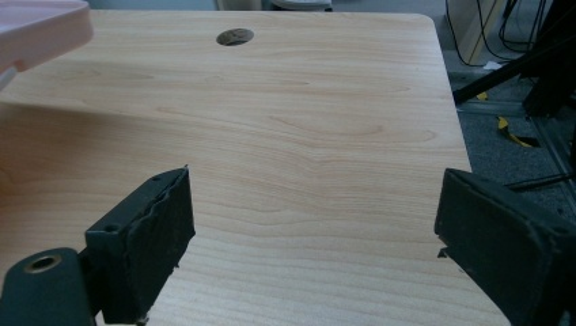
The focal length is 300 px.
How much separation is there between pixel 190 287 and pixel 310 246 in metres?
0.072

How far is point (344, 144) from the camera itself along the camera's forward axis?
0.234m

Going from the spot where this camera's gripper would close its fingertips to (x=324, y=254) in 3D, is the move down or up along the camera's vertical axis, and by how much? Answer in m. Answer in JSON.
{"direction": "down", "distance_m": 0.047}

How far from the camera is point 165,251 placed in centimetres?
7.6

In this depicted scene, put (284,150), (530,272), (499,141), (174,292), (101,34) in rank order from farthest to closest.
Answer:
(499,141), (101,34), (284,150), (174,292), (530,272)

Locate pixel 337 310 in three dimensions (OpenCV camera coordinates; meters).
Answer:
(0.026, 0.076, 0.152)

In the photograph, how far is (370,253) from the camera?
0.172 meters

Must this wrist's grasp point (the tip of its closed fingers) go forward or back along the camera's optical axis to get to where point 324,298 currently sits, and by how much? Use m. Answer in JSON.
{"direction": "forward", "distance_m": 0.044}

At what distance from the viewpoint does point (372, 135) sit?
0.782ft

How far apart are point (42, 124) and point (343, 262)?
30.4 centimetres

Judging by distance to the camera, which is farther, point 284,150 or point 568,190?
point 568,190

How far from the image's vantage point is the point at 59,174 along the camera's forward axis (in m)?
0.234

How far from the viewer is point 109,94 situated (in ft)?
1.013

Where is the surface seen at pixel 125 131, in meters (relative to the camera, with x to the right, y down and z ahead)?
(-0.146, -0.028, 0.265)

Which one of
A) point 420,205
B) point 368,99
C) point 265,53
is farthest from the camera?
point 265,53

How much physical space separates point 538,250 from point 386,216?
0.428 feet

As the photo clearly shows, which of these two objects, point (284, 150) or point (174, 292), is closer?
point (174, 292)

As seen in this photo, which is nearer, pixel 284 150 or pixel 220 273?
pixel 220 273

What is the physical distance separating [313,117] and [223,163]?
3.45 inches

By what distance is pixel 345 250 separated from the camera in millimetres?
174

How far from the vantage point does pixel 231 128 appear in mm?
257

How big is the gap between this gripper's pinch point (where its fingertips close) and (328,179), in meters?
0.101

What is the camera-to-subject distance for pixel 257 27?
0.393 metres

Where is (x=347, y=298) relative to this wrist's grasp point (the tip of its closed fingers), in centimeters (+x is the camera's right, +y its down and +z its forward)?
(2.3, 6.5, 4.3)

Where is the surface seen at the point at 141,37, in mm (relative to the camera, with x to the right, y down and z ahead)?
(-200, -172, 403)

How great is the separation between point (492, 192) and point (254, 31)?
0.372m

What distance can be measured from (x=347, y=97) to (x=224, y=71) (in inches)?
5.45
